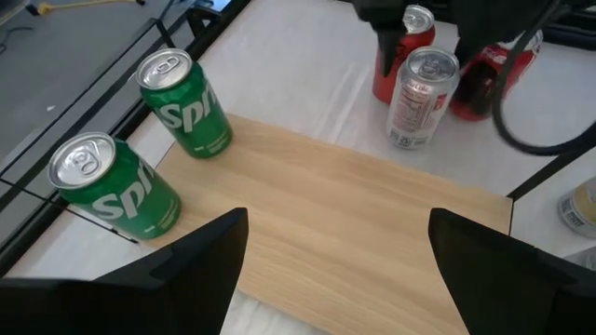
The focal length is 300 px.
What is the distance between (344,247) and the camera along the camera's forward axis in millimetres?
312

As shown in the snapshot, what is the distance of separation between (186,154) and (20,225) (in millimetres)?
250

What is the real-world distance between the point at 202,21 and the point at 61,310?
669 millimetres

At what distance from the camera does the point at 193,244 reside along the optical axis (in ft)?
0.25

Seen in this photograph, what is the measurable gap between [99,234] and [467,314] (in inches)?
17.64

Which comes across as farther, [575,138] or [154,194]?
[575,138]

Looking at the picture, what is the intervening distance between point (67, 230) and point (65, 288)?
471 mm

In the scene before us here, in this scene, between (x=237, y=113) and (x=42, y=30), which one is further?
(x=42, y=30)

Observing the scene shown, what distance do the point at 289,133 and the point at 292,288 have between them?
0.19 metres

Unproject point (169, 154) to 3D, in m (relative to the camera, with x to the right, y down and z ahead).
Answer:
(-0.172, -0.020, 0.393)

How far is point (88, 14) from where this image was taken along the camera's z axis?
8.383 ft

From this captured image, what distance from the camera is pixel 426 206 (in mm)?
328

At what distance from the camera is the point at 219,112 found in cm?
34.6

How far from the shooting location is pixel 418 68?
33.3 cm

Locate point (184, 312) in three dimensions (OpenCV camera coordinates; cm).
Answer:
(-2.5, 3.1, 6.6)

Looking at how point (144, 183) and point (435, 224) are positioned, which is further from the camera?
point (144, 183)

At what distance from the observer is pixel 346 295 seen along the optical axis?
290 mm

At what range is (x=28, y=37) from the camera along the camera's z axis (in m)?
2.46

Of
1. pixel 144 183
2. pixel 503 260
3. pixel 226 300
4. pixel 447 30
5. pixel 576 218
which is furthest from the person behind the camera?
pixel 447 30

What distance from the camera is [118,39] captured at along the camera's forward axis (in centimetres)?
232.9

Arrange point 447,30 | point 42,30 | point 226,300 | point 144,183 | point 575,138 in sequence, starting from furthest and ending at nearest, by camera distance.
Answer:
point 42,30 → point 447,30 → point 575,138 → point 144,183 → point 226,300

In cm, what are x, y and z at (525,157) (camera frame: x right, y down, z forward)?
(30.3, -1.7, 40.2)

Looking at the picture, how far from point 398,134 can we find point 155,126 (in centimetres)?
37.7
